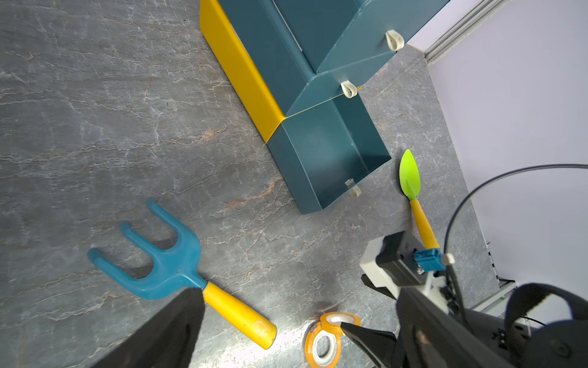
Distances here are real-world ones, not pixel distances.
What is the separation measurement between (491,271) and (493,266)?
7.3 cm

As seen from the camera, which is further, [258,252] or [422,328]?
[258,252]

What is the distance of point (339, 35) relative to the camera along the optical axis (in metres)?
0.165

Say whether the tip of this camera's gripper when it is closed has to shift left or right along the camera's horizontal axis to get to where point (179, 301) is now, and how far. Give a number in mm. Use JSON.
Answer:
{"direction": "left", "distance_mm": 49}

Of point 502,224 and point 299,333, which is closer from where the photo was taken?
point 299,333

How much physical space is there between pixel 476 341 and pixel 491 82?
814 mm

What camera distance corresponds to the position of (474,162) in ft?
2.109

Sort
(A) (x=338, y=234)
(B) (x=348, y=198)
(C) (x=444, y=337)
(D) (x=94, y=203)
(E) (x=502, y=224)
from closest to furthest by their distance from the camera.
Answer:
(C) (x=444, y=337)
(D) (x=94, y=203)
(A) (x=338, y=234)
(B) (x=348, y=198)
(E) (x=502, y=224)

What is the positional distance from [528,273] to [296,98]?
774 mm

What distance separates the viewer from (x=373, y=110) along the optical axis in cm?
48.6

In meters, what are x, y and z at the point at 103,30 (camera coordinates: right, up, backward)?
(-0.252, 0.184, -0.269)

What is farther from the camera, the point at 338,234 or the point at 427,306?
the point at 338,234

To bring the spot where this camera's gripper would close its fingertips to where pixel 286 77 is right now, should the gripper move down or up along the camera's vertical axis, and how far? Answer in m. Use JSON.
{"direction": "up", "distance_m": 0.155}

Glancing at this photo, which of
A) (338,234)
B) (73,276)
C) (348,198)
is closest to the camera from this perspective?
(73,276)

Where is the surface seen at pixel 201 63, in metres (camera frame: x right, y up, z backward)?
(-0.147, 0.170, -0.320)

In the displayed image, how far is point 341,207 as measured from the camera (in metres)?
0.367

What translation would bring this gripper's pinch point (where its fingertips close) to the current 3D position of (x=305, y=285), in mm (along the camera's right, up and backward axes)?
(13, -91, -204)

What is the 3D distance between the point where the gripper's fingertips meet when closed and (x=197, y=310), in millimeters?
49

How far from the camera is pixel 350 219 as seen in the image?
1.210ft

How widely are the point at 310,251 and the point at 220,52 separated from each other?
1.017ft

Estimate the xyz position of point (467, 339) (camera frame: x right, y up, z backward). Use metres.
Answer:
(0.053, -0.045, -0.063)

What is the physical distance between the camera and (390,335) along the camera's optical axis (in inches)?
7.51

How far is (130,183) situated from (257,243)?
166 millimetres

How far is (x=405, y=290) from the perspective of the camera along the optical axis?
0.088 metres

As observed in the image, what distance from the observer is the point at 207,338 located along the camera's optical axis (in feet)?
0.766

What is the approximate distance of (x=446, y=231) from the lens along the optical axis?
18.52 inches

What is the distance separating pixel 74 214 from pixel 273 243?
0.219m
